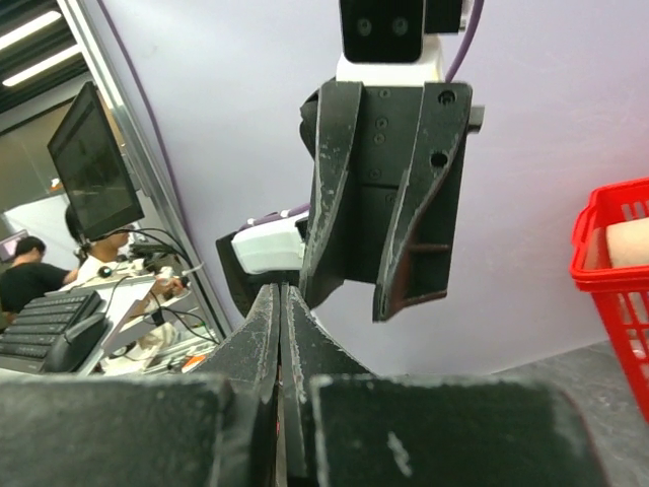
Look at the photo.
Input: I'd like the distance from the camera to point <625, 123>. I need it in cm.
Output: 74.1 cm.
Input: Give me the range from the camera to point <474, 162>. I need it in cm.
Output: 76.3 cm.
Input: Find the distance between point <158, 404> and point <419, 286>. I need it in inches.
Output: 7.4 in.
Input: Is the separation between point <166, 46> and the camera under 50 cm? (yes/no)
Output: No.
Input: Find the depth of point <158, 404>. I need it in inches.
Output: 1.3 in.
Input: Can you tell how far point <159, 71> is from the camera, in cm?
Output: 72.8 cm.
